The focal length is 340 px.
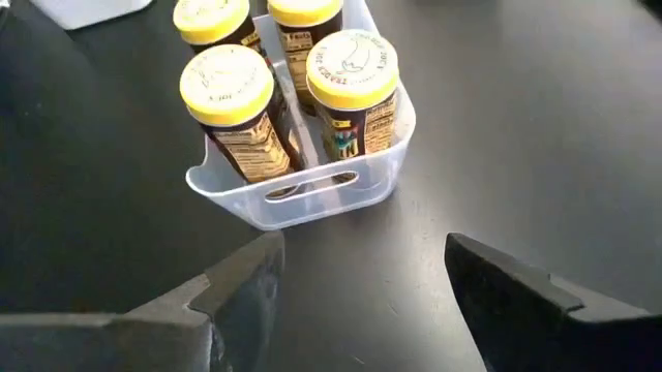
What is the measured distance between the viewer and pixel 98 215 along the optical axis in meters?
0.294

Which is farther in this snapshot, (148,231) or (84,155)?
(84,155)

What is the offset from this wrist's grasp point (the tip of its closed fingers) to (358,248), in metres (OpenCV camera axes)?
(0.006, 0.027, 0.141)

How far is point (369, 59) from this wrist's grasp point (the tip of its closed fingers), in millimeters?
114

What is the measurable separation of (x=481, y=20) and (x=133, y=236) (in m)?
0.389

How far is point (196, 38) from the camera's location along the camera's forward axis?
215 mm

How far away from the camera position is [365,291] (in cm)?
23.6

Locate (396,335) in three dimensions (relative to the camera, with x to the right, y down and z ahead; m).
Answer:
(0.040, 0.097, 0.220)

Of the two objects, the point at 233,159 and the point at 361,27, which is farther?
the point at 361,27

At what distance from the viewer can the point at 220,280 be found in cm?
7.1

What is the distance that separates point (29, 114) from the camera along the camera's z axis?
0.361 m

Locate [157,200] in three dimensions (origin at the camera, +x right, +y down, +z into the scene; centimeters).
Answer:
(-15.7, 1.1, 29.3)

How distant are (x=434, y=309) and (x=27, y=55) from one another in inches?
21.22

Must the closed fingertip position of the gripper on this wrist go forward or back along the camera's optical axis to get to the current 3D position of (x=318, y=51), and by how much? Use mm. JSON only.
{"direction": "forward", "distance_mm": 75}

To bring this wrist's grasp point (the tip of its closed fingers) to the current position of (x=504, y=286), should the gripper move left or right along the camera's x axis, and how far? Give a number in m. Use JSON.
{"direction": "right", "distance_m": 0.028}

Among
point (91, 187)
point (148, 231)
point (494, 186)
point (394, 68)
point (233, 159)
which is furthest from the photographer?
point (91, 187)

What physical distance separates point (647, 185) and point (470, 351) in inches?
7.13

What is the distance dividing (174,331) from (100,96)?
0.408 meters

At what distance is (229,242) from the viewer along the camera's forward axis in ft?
0.875

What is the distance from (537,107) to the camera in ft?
0.935

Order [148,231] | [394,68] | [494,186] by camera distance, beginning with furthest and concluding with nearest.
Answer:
[148,231] → [494,186] → [394,68]

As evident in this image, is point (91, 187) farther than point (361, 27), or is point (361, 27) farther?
point (91, 187)

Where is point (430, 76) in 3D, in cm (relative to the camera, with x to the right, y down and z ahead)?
(9.0, -10.5, 31.5)

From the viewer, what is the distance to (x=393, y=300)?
23.1 centimetres

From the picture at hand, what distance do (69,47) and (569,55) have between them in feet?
1.816

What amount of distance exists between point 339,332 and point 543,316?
0.595 ft

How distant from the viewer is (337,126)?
0.197 metres
